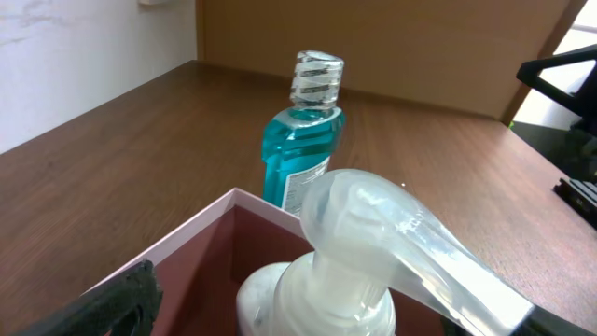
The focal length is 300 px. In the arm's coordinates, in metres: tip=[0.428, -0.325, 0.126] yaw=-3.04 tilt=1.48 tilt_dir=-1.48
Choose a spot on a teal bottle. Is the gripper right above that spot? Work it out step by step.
Teal bottle: at (303, 131)
Where the gripper would land: (295, 275)
Offset right in the picture ≈ 0.004 m
Offset up in the picture ≈ 0.124 m
Picture right, in the arm's axes = (cos(yaw), sin(yaw)) = (cos(-3.04), sin(-3.04)) = (-0.995, -0.101)
Picture up, in the arm's axes = (-sin(yaw), cos(yaw)) = (0.101, -0.995)
Move = offset right * picture right + offset up * picture up = 0.004 * (-0.995, -0.101) + 0.124 * (0.101, -0.995) = (0.009, -0.124) m
Target = tip + move = (0.428, -0.325) + (0.009, -0.124) = (0.437, -0.449) m
Distance to move = sqrt(0.009^2 + (-0.124)^2) = 0.124 m
Lined up (within 0.02 m)? 0.124 >= 0.02, so no
